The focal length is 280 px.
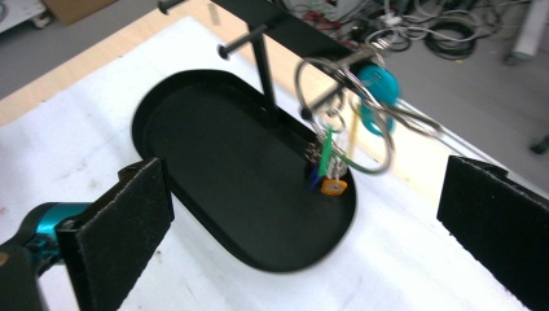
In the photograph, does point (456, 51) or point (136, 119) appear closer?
point (136, 119)

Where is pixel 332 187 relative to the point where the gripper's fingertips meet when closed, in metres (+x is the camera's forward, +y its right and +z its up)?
(0.192, 0.054, -0.028)

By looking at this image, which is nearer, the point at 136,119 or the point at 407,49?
the point at 136,119

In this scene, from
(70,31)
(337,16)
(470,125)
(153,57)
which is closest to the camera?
(153,57)

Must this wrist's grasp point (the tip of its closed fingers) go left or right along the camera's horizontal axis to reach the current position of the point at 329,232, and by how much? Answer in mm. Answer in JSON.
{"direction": "right", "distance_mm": 49}

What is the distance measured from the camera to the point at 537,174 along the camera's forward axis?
0.974 metres

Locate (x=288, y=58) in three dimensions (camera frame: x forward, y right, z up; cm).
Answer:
(42.4, 2.1, 14.5)

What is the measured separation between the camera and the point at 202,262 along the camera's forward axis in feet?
0.953

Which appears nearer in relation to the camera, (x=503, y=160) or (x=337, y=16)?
(x=503, y=160)

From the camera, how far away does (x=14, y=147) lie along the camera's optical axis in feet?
1.247

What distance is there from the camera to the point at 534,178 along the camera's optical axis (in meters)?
0.968

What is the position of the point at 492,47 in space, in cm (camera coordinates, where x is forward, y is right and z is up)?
(124.6, 97.5, 48.1)

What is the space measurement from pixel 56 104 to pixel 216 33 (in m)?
0.261

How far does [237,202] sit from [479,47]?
1445mm

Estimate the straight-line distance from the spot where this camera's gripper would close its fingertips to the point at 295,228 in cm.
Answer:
20.0

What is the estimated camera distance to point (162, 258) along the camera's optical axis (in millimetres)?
295

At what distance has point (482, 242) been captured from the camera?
76mm

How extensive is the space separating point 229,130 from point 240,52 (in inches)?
5.44

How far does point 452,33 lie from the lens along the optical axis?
4.227 ft

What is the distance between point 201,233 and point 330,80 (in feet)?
0.897

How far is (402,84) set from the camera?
1.188 metres

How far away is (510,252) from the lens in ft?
0.223

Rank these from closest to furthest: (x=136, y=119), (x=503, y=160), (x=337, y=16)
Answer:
(x=136, y=119)
(x=503, y=160)
(x=337, y=16)

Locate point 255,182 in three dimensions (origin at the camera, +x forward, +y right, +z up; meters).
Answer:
(0.325, -0.021, -0.031)

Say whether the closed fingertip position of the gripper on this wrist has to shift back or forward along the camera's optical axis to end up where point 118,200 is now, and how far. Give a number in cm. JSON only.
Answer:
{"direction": "back", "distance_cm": 4.7}

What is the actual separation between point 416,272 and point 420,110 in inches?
39.65

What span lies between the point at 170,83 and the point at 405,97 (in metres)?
1.047
